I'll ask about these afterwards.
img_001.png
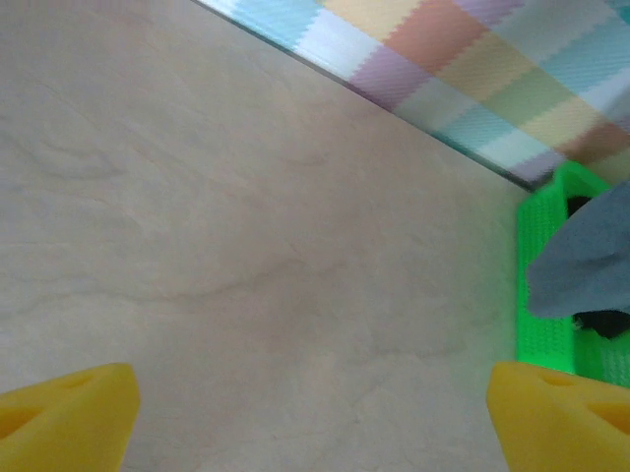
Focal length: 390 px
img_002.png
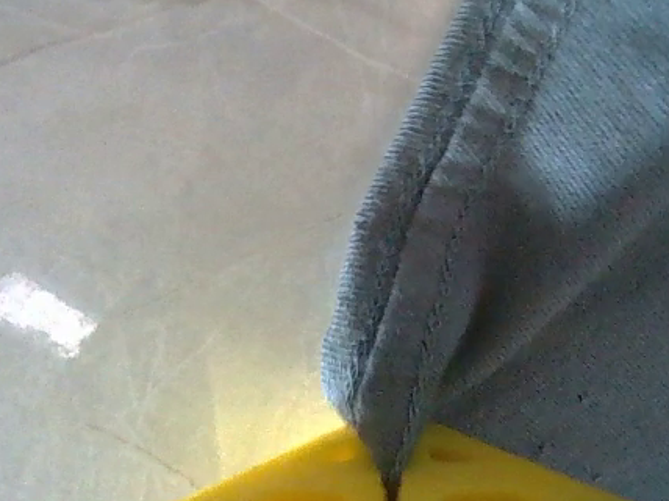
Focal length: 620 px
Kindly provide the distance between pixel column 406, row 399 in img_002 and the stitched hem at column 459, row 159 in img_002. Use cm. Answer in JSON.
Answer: {"result_cm": 3.1}
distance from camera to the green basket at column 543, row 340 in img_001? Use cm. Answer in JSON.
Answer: {"result_cm": 52.7}
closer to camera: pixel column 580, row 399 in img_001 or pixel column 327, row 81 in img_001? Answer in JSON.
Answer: {"result": "pixel column 580, row 399 in img_001"}
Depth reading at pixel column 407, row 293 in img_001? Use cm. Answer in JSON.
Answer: {"result_cm": 49.8}
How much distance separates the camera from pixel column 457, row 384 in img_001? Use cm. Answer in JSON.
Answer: {"result_cm": 50.0}
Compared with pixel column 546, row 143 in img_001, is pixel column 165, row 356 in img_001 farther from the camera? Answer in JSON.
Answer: {"result": false}
